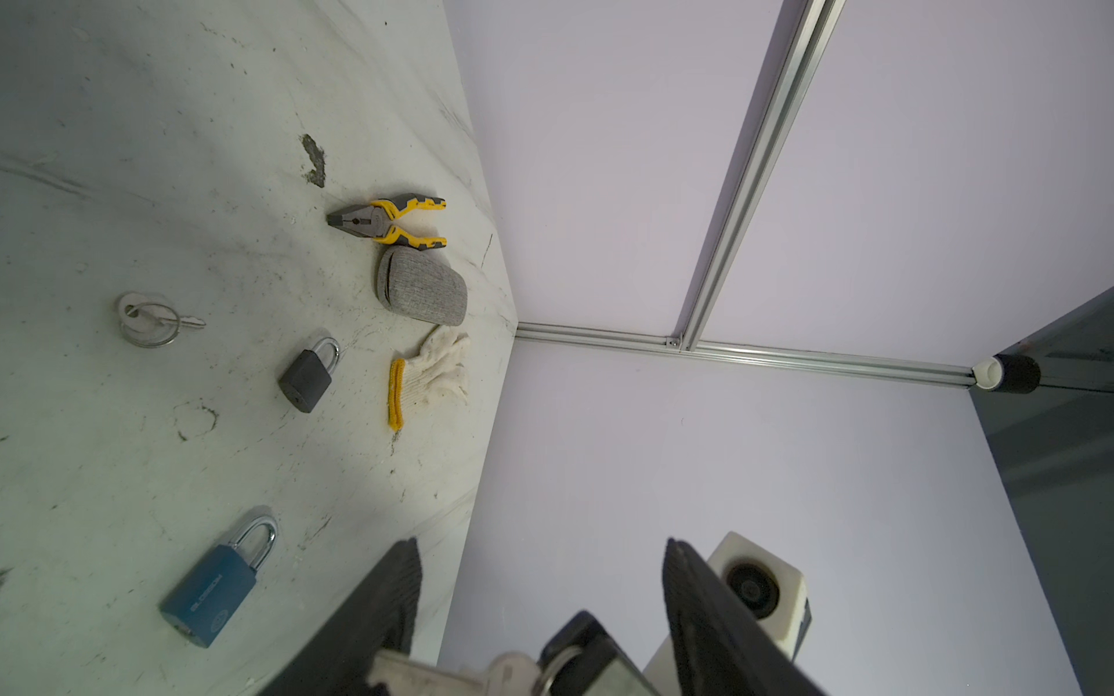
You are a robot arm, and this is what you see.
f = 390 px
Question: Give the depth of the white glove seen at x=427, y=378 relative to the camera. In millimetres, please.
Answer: Approximately 441 millimetres.

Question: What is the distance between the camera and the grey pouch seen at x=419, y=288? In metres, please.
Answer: Its depth is about 0.361 metres.

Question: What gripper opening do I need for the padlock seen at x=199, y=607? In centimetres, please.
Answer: Just about 3.3 centimetres.

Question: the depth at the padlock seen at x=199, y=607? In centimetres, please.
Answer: I'd estimate 20.6 centimetres.

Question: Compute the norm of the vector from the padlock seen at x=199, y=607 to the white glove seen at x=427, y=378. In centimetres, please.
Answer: Estimated: 25.7 centimetres.

